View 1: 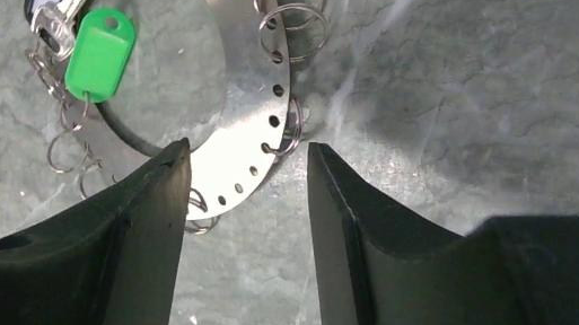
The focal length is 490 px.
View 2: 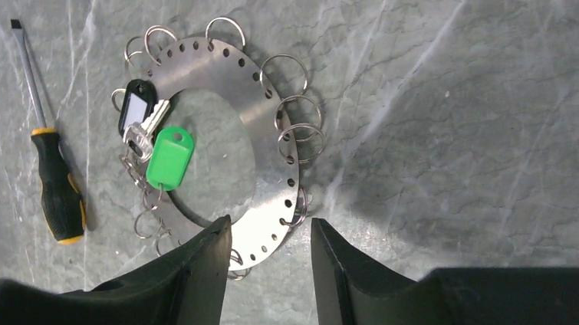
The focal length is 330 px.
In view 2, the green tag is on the left.
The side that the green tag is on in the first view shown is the left.
